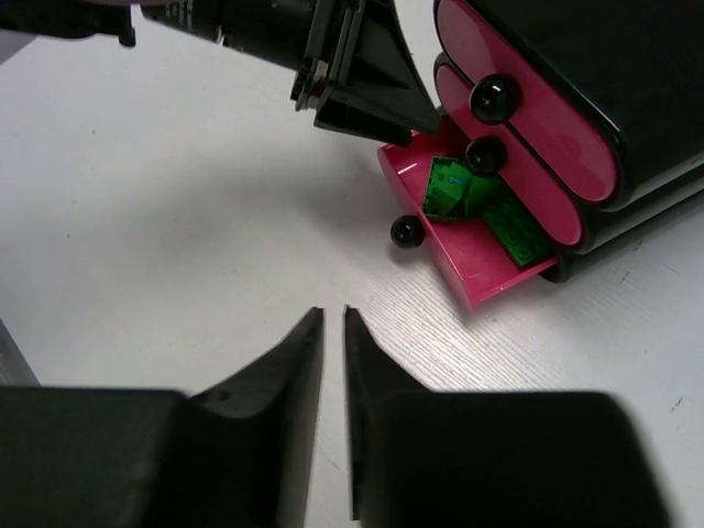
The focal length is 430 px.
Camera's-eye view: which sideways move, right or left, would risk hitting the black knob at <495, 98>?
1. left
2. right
2
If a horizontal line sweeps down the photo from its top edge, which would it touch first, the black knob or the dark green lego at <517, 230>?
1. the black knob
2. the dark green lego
1
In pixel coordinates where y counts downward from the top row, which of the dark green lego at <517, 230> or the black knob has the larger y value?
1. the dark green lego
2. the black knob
1
